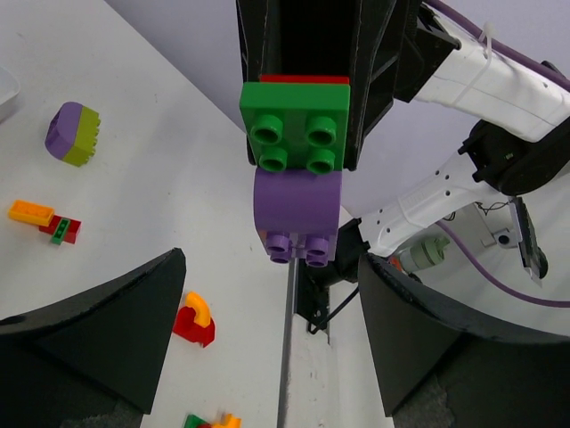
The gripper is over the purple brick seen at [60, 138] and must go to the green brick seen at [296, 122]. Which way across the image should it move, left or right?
right
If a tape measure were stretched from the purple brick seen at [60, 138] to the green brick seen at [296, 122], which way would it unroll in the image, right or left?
right
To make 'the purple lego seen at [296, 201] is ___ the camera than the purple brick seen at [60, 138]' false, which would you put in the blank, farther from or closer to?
farther from
